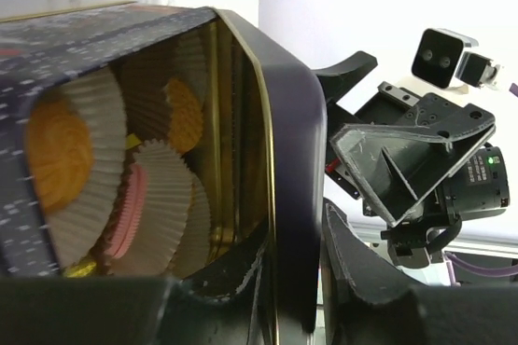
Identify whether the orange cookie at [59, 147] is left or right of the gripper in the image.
left
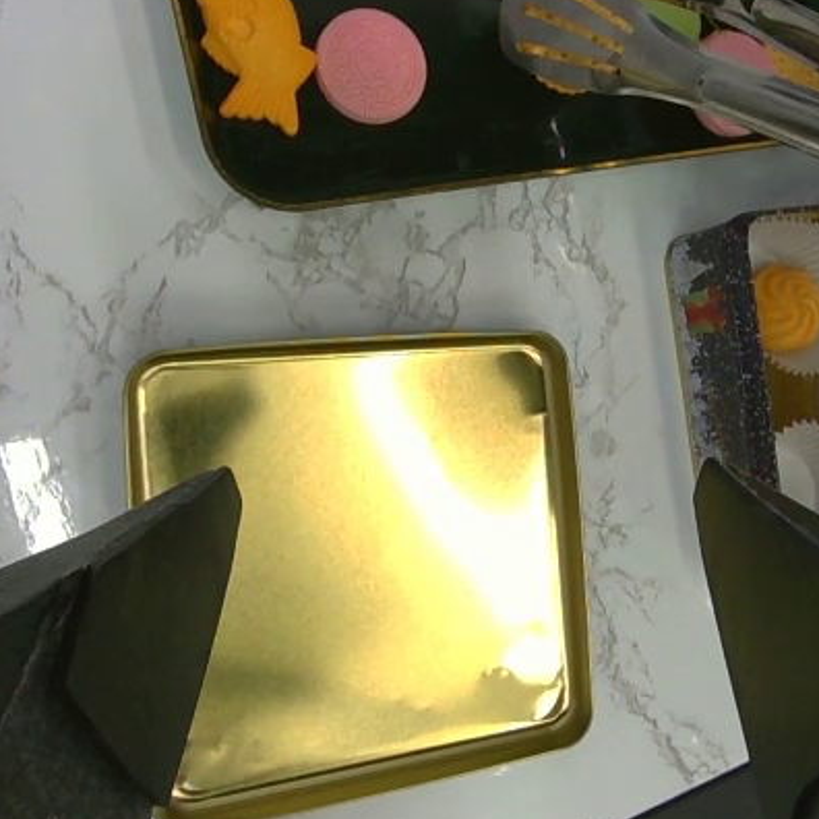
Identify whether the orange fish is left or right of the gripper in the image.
left
